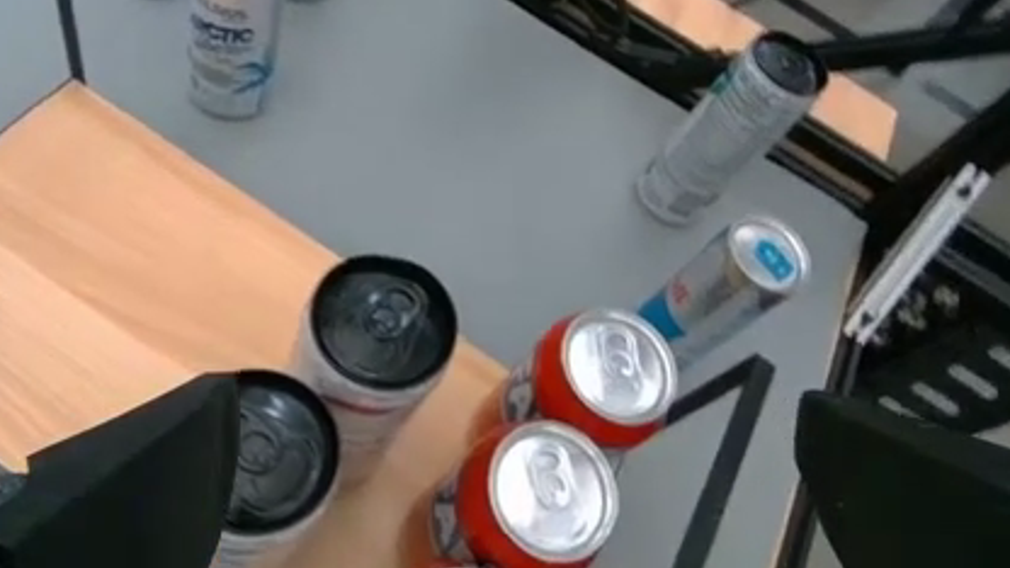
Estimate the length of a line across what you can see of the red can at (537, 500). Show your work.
Physical span ~ 6.3 cm
Edge pixels: (456, 476), (614, 524)
Span in the image = sqrt((614 - 456)**2 + (524 - 476)**2) = 165 px
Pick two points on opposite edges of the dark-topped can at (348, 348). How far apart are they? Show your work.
Physical span ~ 4.9 cm
Edge pixels: (304, 316), (419, 401)
Span in the image = sqrt((419 - 304)**2 + (401 - 316)**2) = 143 px
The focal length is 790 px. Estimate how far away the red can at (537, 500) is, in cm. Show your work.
Depth = focal length * physical span / span in the image = 790 * 6.3 / 165 = 30.2 cm
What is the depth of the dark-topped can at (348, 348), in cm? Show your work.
Depth = focal length * physical span / span in the image = 790 * 4.9 / 143 = 27.1 cm
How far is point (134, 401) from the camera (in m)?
0.391
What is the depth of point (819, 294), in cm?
61.0
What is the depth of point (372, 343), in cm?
27.2
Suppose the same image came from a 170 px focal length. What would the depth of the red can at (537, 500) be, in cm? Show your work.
Depth = focal length * physical span / span in the image = 170 * 6.3 / 165 = 6.5 cm
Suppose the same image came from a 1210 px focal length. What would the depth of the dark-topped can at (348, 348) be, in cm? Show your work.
Depth = focal length * physical span / span in the image = 1210 * 4.9 / 143 = 41.5 cm
